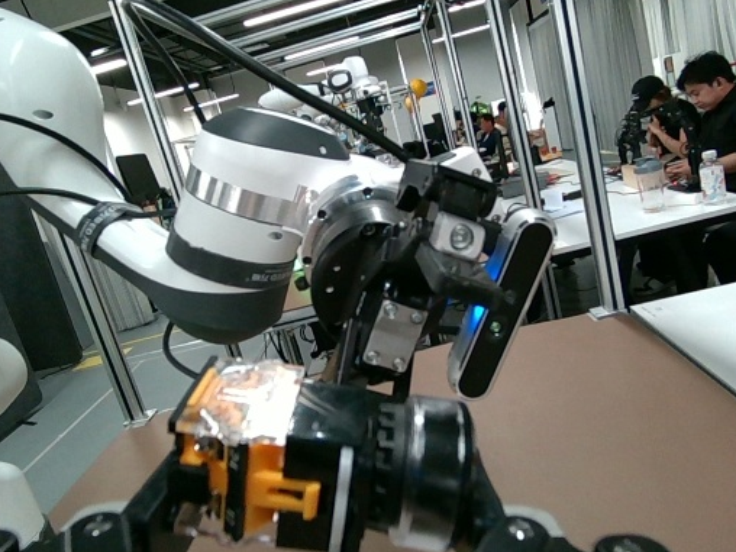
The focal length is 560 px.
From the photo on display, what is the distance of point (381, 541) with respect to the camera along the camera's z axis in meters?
0.75

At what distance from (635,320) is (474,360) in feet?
3.38

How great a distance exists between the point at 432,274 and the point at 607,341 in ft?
3.30

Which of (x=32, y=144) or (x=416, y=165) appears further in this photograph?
(x=32, y=144)

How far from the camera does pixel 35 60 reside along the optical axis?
400 mm

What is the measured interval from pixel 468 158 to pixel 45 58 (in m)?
0.32

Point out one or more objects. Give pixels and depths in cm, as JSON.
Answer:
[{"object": "orange switch", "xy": [255, 475], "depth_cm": 12.1}]

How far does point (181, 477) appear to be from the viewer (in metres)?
0.13

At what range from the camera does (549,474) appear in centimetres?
79.1

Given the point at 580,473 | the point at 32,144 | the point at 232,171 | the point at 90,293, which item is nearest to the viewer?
the point at 232,171

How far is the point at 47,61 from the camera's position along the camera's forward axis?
40.6cm

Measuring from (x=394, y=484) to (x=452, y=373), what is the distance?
200mm

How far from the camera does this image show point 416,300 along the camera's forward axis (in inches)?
12.40

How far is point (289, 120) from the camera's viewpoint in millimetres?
353

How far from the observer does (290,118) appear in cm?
35.6

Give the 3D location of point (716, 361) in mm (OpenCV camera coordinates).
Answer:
(601, 147, 962)

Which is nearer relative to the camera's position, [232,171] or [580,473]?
[232,171]

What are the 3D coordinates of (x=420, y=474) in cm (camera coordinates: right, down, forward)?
(1.2, 4.4, 12.5)
